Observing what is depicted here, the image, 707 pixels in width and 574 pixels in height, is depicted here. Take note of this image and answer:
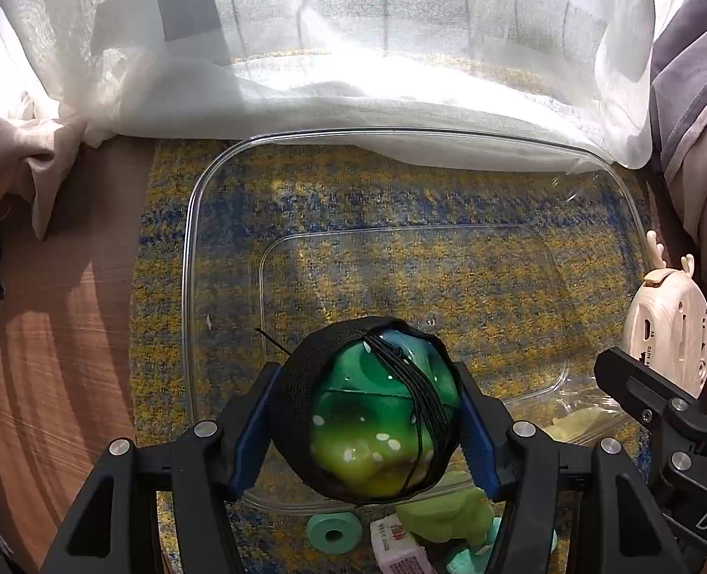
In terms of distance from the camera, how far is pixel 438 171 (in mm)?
214

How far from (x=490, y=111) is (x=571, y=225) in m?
0.113

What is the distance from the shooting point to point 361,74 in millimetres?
204

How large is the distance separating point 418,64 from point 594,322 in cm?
24.5

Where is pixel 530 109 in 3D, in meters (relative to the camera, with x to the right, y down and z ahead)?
(0.143, -0.146, 0.200)

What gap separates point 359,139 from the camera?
0.679 feet

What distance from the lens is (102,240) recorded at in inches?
7.77

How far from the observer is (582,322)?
19.2cm

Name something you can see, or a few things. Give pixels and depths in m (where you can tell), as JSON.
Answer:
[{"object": "green soft toy", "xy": [445, 514], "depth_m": 0.122}, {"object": "white curtain", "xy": [368, 68], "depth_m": 0.205}, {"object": "yellow-and-blue rug", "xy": [163, 227], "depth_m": 0.199}, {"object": "pink packet", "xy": [409, 568]}, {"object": "green ball", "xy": [376, 429], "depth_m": 0.074}, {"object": "teal ring", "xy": [333, 533]}]

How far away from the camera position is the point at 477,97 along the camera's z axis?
0.200 metres

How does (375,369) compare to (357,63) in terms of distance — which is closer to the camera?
(375,369)

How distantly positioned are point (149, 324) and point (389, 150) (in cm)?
20.7

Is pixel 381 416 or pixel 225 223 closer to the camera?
pixel 381 416

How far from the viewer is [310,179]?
0.209 metres

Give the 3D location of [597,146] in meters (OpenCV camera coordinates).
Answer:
(0.226, -0.132, 0.207)

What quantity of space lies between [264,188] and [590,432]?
0.298m

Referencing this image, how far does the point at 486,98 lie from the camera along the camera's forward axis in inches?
7.88
